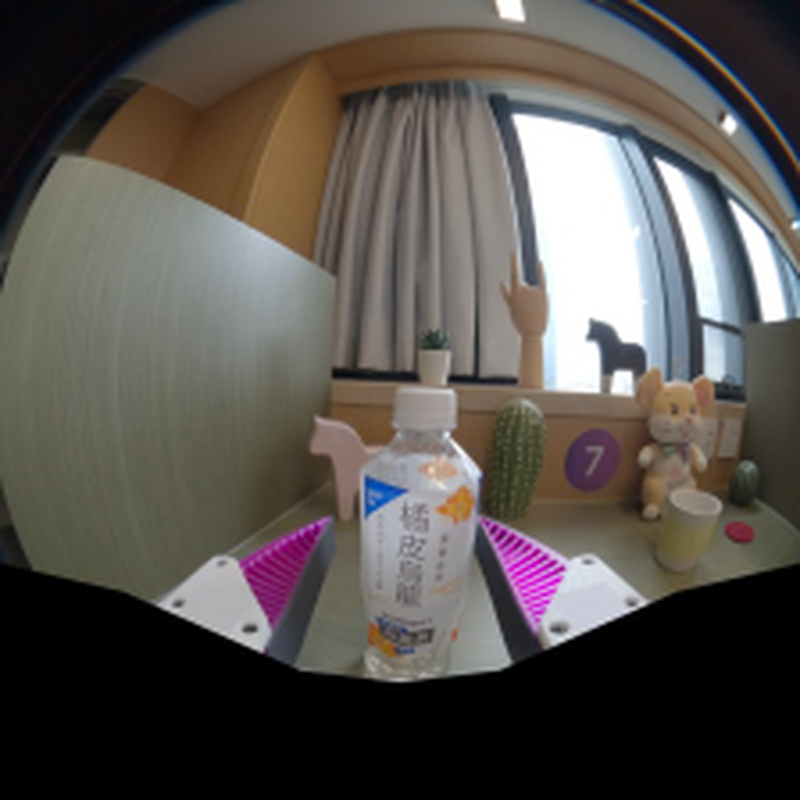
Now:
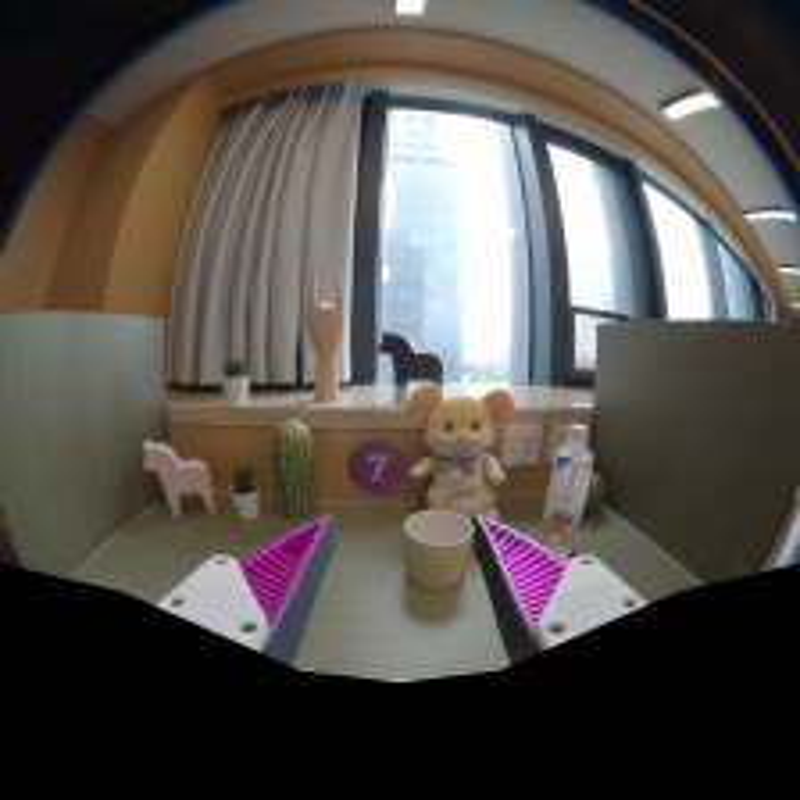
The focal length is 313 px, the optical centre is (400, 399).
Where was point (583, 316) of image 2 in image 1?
[709, 327]
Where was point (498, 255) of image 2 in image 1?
[635, 263]
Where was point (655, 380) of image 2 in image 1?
[789, 372]
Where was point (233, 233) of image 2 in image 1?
[391, 213]
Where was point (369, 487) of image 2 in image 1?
[581, 483]
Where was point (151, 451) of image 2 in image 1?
[324, 429]
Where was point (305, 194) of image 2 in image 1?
[464, 182]
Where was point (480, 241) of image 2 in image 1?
[619, 247]
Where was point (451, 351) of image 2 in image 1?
hidden
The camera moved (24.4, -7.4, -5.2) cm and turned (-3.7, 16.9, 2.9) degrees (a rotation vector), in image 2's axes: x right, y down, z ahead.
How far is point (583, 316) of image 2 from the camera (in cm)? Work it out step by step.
In image 1: (709, 327)
Lens distortion: too large to triangulate
Estimated depth ≈ 116.5 cm
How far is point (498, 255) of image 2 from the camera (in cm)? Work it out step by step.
In image 1: (635, 263)
Lens distortion: too large to triangulate
Estimated depth ≈ 122.2 cm
